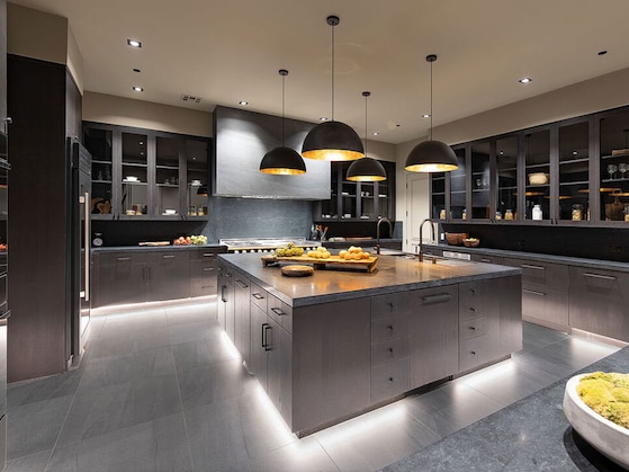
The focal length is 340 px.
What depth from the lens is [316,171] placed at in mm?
6058

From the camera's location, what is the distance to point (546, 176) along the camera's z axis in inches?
170

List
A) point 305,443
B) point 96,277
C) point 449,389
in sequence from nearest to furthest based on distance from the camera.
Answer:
1. point 305,443
2. point 449,389
3. point 96,277

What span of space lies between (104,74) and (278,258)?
3354 millimetres

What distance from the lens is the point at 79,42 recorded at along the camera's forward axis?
3487 millimetres

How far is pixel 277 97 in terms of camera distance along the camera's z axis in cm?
484

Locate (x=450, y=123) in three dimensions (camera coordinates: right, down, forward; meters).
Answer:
(2.38, -1.96, 5.77)

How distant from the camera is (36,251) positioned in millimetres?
2907

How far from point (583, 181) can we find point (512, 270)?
6.74ft

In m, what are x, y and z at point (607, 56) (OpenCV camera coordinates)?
(3.05, -1.87, 3.38)

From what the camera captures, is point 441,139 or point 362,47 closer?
point 362,47

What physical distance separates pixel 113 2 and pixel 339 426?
12.1 feet

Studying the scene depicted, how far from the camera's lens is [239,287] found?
3.06 m

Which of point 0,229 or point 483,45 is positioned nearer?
point 0,229

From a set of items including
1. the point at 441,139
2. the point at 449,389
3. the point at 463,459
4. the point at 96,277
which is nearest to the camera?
the point at 463,459

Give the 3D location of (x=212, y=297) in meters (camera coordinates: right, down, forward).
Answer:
(-1.63, 0.99, 5.42)

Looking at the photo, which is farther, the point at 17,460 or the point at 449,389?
the point at 449,389

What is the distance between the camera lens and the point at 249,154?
5.44m

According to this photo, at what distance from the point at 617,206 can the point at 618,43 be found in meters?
1.69

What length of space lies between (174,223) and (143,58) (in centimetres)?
260

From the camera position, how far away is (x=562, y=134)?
4171 mm

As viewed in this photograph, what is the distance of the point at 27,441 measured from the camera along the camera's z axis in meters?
2.10

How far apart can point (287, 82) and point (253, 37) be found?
3.48 feet
